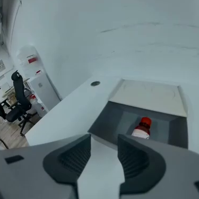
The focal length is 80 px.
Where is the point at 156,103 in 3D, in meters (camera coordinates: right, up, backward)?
(0.158, -0.012, -0.191)

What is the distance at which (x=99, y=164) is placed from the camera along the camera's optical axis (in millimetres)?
168

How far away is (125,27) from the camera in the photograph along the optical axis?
0.300 m

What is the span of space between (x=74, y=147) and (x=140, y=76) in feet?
1.594

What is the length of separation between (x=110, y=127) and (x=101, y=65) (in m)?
0.425

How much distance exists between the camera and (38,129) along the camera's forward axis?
12.12 inches

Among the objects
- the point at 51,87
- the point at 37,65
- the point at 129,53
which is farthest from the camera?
the point at 51,87

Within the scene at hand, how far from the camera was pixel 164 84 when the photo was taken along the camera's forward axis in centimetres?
23.8

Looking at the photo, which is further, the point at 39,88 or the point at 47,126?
the point at 39,88

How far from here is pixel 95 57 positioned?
1.651 ft

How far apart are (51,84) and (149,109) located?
4.231 feet

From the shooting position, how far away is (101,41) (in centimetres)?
41.5

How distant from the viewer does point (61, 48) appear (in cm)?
59.3

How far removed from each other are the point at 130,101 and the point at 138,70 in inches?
11.49

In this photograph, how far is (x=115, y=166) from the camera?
0.154 meters

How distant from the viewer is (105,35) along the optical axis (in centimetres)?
38.0

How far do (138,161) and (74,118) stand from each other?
289 mm

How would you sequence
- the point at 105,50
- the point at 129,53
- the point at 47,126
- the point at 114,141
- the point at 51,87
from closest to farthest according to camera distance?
the point at 114,141 → the point at 47,126 → the point at 129,53 → the point at 105,50 → the point at 51,87

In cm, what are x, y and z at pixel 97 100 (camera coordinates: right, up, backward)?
(-1.0, -0.5, -37.4)

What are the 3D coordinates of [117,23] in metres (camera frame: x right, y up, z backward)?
(0.087, 0.390, -0.303)

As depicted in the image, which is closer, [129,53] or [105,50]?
[129,53]

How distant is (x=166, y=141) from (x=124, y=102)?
0.163 metres
